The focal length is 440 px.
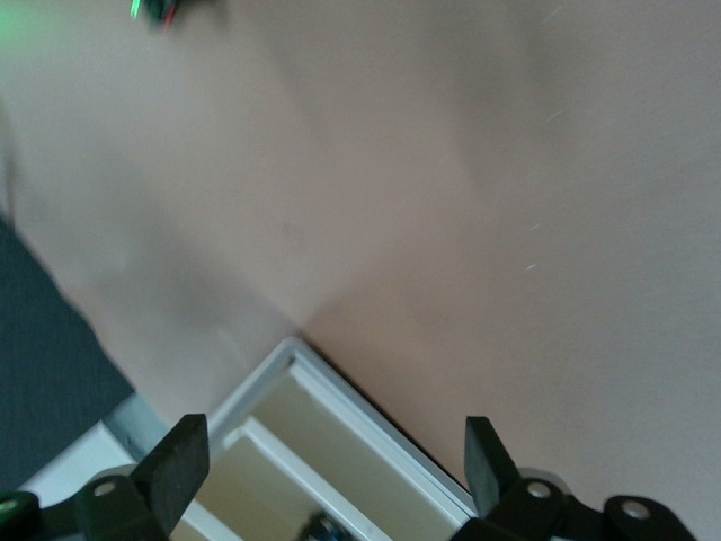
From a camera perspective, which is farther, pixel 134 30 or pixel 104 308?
pixel 104 308

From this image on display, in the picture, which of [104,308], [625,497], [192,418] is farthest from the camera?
[104,308]

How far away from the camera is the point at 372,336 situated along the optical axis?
13.86 inches

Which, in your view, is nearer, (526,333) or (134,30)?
(526,333)

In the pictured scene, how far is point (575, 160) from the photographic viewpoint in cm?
21.0

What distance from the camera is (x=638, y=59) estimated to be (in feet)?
0.59

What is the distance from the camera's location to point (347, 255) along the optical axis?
1.042 ft

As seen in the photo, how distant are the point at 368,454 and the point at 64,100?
1.376 feet

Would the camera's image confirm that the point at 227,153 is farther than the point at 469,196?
Yes

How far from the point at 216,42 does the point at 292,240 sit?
142mm

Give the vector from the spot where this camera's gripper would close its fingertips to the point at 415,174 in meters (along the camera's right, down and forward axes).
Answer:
(0.040, -0.122, 0.092)

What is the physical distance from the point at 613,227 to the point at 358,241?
156mm

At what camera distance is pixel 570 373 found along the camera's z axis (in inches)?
10.92

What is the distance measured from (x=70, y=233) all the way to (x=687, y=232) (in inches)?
23.70

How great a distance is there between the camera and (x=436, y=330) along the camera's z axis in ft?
1.03

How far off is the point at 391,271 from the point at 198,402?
0.43 meters

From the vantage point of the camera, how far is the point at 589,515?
10.3cm

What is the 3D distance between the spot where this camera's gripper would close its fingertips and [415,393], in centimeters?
21.1

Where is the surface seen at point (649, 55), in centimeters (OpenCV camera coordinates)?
(11.6, -8.9, 17.6)

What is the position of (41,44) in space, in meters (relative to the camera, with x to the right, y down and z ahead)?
(-0.269, -0.192, 0.362)

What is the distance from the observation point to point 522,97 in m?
0.21

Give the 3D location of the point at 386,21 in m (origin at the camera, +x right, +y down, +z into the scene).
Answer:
(0.012, -0.128, 0.219)

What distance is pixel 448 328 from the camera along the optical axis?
307mm

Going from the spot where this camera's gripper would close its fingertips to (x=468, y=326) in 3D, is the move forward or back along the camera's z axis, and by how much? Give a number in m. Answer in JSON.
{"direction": "forward", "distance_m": 0.133}

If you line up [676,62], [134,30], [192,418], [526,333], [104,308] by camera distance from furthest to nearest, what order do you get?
[104,308] → [134,30] → [526,333] → [676,62] → [192,418]

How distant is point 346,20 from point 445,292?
0.561 feet

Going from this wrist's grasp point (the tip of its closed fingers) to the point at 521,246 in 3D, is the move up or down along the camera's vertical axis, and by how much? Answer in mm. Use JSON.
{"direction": "up", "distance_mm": 79}
